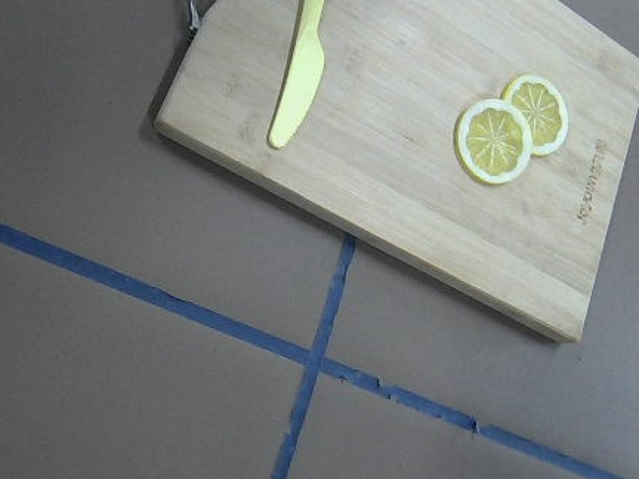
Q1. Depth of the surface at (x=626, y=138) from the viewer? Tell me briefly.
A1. The depth of the surface at (x=626, y=138) is 0.558 metres.

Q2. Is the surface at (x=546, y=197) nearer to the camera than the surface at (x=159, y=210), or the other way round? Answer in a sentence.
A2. Checking the surface at (x=159, y=210) against the surface at (x=546, y=197), the one with less depth is the surface at (x=159, y=210).

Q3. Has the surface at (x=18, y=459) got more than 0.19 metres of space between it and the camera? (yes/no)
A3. yes

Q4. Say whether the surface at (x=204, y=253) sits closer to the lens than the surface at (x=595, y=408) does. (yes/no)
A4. yes

